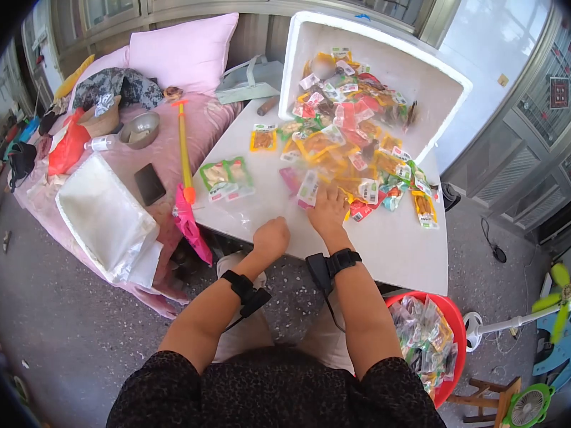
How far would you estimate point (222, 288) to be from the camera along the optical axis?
0.360 m

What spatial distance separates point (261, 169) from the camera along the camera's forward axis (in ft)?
1.988

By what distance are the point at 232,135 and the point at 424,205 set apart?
66.7 centimetres

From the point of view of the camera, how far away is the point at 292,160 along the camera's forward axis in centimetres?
62.7

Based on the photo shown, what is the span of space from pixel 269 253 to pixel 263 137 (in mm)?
391

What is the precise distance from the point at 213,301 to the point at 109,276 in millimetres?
338

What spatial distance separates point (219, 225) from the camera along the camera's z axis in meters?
0.511

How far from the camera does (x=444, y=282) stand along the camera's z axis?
0.496m

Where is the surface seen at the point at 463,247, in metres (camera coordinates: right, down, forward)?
(1.224, 0.230, 1.121)

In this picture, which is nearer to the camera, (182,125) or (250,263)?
(250,263)

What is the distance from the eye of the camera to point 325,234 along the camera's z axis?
17.22 inches

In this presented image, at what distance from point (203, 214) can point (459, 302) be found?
1.440m

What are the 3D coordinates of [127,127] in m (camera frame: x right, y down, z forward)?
(-0.663, -0.360, 0.683)

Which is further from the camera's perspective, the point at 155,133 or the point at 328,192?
the point at 155,133

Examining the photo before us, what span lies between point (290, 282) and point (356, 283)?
23.82 inches

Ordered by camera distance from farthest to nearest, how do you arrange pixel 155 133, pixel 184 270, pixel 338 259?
1. pixel 184 270
2. pixel 155 133
3. pixel 338 259

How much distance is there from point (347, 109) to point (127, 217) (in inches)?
31.55

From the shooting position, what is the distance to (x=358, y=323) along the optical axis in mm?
309

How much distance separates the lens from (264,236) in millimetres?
459

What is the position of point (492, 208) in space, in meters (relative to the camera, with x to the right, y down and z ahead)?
(1.669, -0.048, 1.171)

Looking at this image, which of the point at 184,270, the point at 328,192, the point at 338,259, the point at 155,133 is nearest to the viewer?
the point at 338,259

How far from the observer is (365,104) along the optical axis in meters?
0.720

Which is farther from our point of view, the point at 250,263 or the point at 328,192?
the point at 328,192
